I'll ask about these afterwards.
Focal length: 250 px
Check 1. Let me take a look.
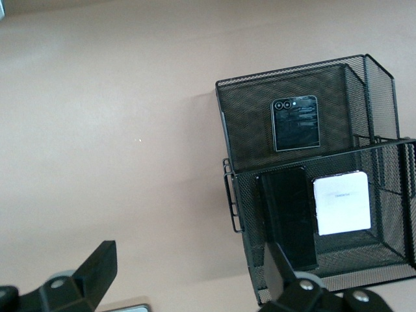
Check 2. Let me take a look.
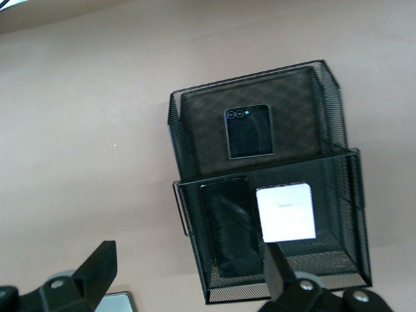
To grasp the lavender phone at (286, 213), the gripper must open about 7.7 centimetres.
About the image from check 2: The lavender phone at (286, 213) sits 35.9 centimetres from the camera.
